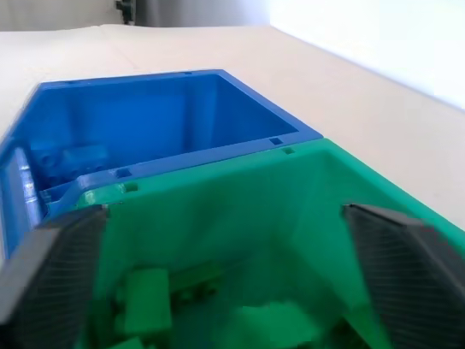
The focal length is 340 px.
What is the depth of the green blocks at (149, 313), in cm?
15.4
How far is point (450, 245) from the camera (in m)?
0.069
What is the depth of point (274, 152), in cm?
18.3
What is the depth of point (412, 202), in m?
0.165
